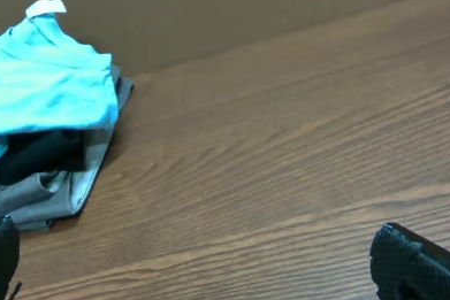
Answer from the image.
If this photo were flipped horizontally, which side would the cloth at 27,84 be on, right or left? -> right
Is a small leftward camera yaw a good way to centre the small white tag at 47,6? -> yes
